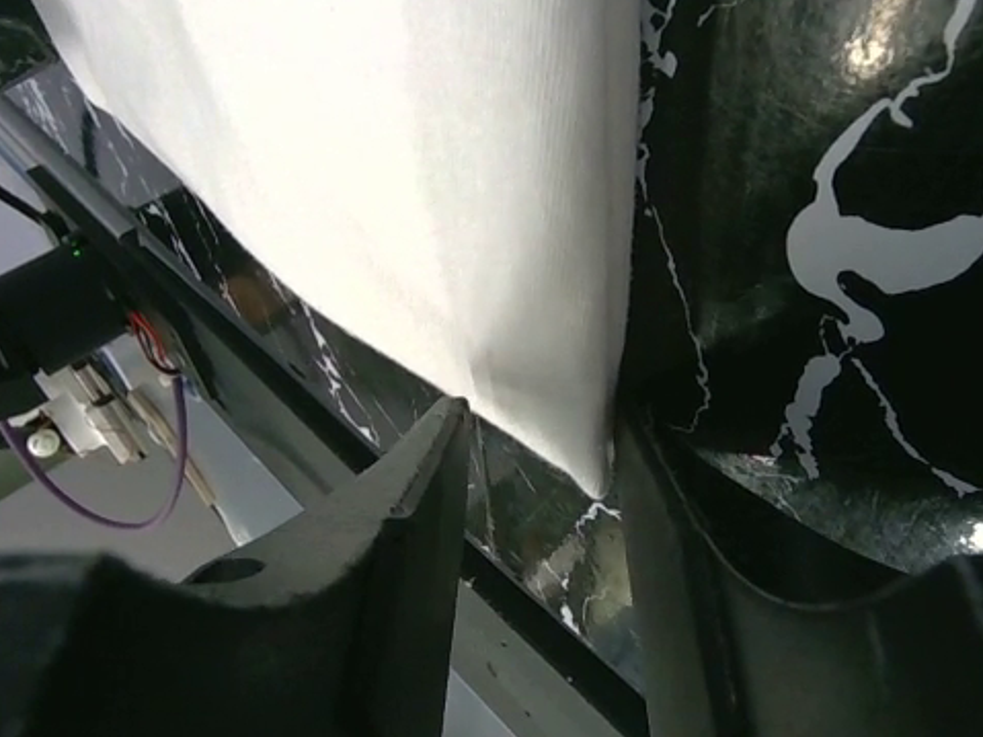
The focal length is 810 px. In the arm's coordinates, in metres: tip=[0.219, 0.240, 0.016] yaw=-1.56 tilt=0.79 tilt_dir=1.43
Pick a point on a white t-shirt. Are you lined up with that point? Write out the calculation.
White t-shirt: at (341, 76)
Where the gripper would land if lowered vertically: (542, 415)
Error right in the image ≈ -0.039 m
Error up in the image ≈ 0.055 m
Image right, in the arm's axes = (cos(yaw), sin(yaw)) = (cos(-1.56), sin(-1.56)) = (0.011, -1.000)
Image up, in the arm's axes = (-sin(yaw), cos(yaw)) = (1.000, 0.011)
Move = error right × image right + error up × image up = -0.039 × (0.011, -1.000) + 0.055 × (1.000, 0.011) = (0.055, 0.040) m
Target = tip + move = (0.219, 0.240) + (0.055, 0.040) = (0.274, 0.280) m
Length of the move = √(0.055² + 0.040²) = 0.068 m
Lined up (within 0.02 m)? 0.068 ≥ 0.02, so no
